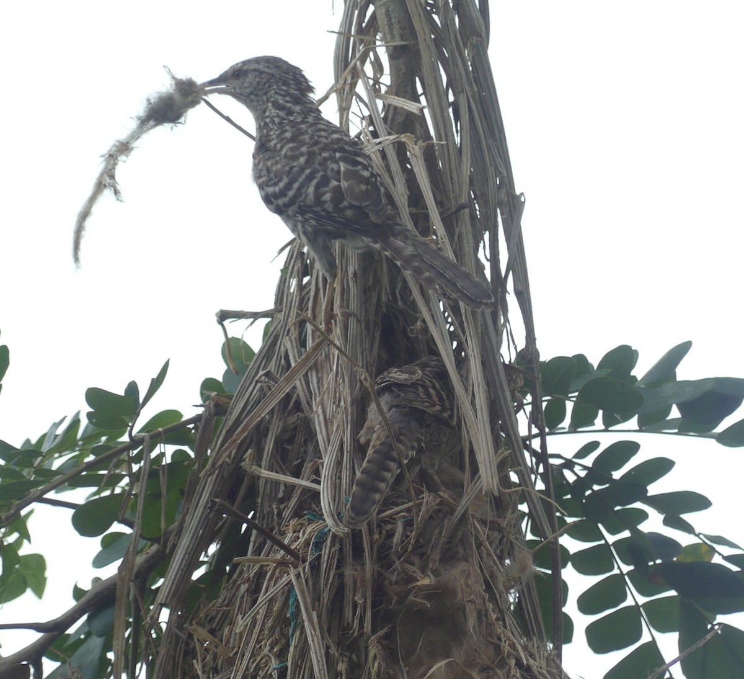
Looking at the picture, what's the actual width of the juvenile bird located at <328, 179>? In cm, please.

5.1 centimeters

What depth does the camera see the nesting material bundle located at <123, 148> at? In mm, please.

532 millimeters

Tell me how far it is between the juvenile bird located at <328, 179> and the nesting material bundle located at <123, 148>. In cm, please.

9.7 centimeters

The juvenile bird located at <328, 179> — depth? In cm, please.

54.7 centimeters

